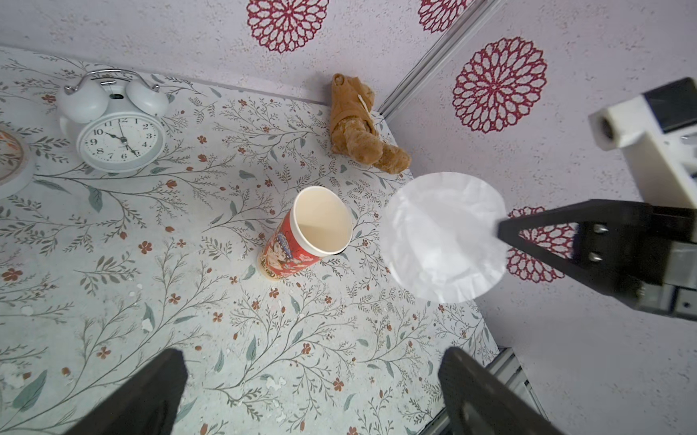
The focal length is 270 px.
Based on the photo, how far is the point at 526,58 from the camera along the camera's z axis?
2.156 ft

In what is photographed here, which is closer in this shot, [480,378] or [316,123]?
[480,378]

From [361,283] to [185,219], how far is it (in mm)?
333

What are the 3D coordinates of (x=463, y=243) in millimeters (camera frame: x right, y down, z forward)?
(101, 21, 254)

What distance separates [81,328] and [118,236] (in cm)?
10.8

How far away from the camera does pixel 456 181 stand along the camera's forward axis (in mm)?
250

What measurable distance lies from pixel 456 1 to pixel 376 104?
12.41 inches

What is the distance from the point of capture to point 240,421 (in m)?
0.332

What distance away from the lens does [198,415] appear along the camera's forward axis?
1.015ft

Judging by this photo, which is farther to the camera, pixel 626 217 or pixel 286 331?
pixel 286 331

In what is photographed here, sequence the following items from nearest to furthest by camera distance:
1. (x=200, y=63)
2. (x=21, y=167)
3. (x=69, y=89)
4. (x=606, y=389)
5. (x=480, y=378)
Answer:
(x=480, y=378) → (x=69, y=89) → (x=21, y=167) → (x=200, y=63) → (x=606, y=389)

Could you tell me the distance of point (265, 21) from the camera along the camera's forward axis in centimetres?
51.9

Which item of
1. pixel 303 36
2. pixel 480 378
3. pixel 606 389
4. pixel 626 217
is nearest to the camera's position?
pixel 480 378

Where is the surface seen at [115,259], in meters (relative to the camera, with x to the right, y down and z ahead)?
(-0.299, 0.051, 0.315)

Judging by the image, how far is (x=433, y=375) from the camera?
0.552 meters

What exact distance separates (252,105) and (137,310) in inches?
16.68

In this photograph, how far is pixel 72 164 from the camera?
326 millimetres

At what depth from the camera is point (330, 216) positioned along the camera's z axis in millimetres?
356

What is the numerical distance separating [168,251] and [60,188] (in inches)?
5.97

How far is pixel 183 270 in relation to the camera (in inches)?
14.14

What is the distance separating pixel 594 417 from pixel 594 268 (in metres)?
0.666

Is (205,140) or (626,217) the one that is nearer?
(626,217)

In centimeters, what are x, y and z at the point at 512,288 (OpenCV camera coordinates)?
(40.6, 16.5, 72.9)
